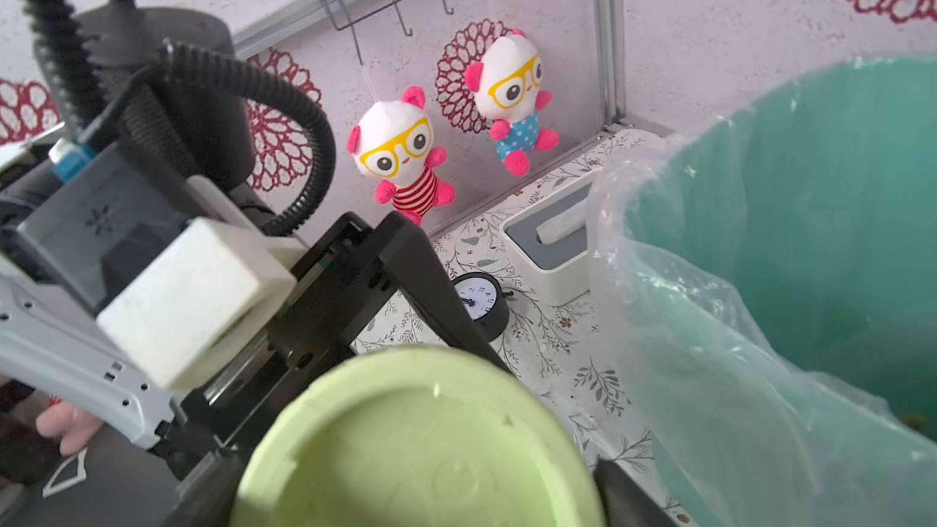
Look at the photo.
Operator: Under 20 centimetres from my fingertips to the small black clock? Reply YES or NO.
Robot: NO
Operator: Under 3 centimetres from my fingertips to the pale green lid? Reply YES or NO.
Robot: YES
